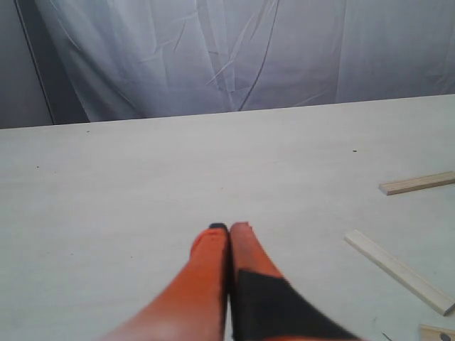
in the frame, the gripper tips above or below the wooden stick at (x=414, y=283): Above.
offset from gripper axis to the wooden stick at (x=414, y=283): 17.3 cm right; 15.6 cm down.
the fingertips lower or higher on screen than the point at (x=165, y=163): Lower.
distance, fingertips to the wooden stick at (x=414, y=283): 28.5 cm.
